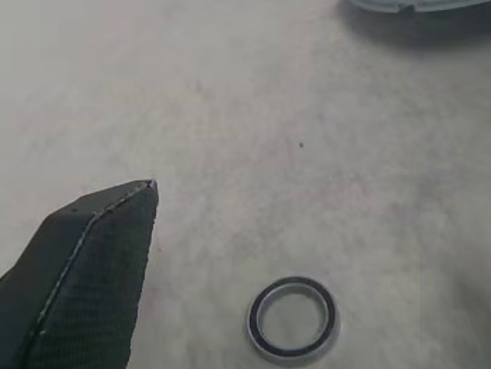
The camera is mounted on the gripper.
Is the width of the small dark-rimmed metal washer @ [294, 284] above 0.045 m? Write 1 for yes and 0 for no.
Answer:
0
